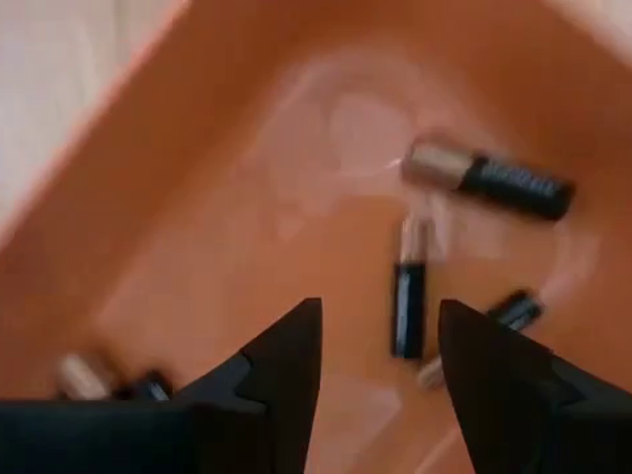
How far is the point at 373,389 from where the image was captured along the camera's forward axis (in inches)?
5.37

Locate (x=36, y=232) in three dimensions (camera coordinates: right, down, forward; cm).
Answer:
(-7.3, -0.1, 11.6)

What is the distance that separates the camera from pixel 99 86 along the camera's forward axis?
6.61 inches

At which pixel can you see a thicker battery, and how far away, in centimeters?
[487, 177], 12.8 centimeters

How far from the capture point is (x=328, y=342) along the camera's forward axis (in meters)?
0.14

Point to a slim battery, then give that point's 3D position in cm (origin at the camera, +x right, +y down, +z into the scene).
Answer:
(410, 292), at (3.0, 1.7, 13.2)

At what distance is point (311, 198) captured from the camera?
147 millimetres

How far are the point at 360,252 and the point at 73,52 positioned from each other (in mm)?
137

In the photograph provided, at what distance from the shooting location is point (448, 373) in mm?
96

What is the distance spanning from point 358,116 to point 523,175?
57 millimetres

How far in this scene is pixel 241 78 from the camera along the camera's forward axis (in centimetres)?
13.9

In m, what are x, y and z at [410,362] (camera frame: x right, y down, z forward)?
(0.030, 0.040, 0.135)

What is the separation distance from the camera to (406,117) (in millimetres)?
144

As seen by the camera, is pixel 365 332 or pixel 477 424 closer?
pixel 477 424

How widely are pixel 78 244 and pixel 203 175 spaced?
0.144 feet

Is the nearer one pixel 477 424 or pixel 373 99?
pixel 477 424

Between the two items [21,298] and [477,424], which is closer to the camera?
[477,424]

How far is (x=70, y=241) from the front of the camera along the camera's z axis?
0.416 ft

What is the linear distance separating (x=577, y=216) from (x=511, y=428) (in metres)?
0.09
